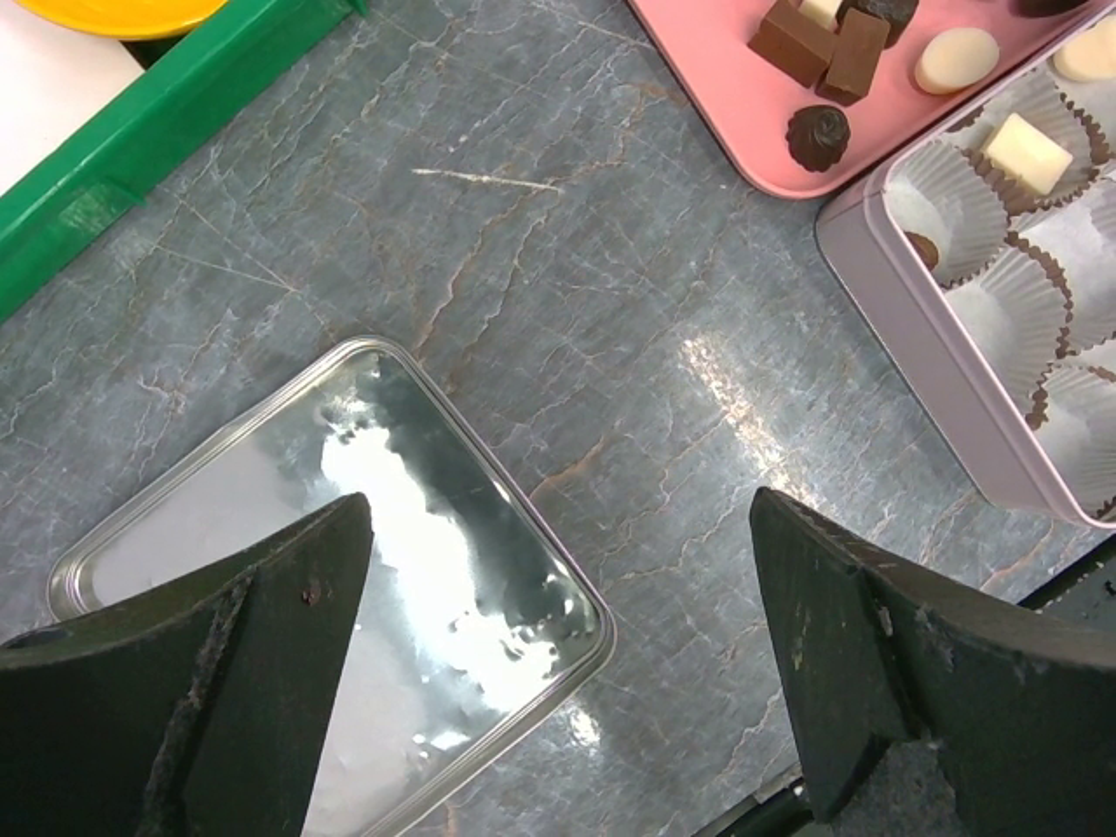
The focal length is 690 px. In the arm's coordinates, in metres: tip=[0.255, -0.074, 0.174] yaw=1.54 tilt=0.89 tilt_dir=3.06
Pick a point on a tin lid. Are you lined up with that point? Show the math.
Tin lid: pixel (419, 541)
Going straight down, the gripper lands at: (541, 466)
Gap right in the image ≈ -0.055 m
Gap up in the image ≈ -0.034 m
Image right, in the arm's axes = (cos(yaw), sin(yaw)) = (cos(1.54), sin(1.54)) = (0.031, 1.000)
Image up, in the arm's axes = (-sin(yaw), cos(yaw)) = (-1.000, 0.031)
Move = gap right × image right + gap up × image up = -0.055 × (0.031, 1.000) + (-0.034) × (-1.000, 0.031) = (0.032, -0.056) m
New position = tip + move = (0.255, -0.074) + (0.032, -0.056) = (0.287, -0.130) m
Distance to move = √(0.032² + (-0.056)²) = 0.064 m
Lined up (within 0.02 m)? 0.064 ≥ 0.02, so no
